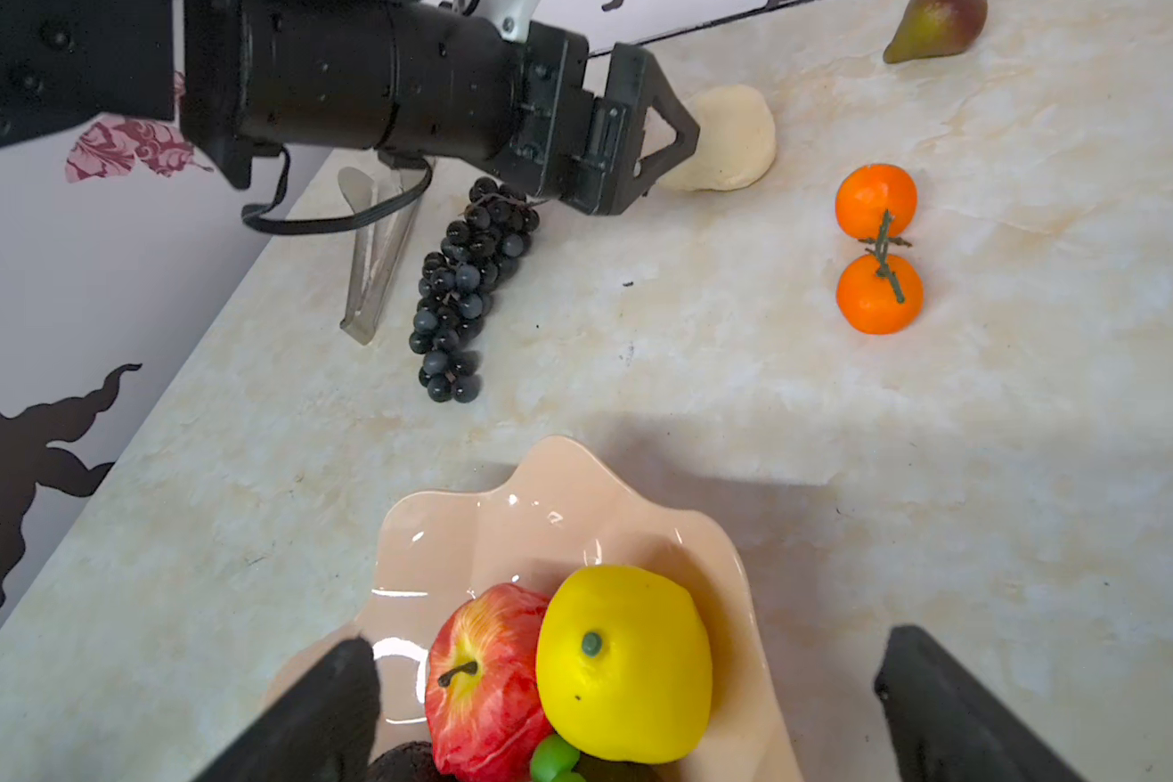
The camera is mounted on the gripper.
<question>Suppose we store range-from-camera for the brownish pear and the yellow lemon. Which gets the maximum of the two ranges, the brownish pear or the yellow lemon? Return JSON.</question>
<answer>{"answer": "the brownish pear"}</answer>
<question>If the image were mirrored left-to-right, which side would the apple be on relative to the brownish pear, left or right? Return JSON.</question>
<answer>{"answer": "right"}</answer>
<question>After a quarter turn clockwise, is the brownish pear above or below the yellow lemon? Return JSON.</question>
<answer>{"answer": "below"}</answer>
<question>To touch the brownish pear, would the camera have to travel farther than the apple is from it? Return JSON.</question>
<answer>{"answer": "yes"}</answer>
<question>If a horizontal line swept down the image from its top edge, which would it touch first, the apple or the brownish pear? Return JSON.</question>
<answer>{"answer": "the brownish pear"}</answer>
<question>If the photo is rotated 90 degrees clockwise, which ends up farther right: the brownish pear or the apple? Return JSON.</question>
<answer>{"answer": "the brownish pear"}</answer>
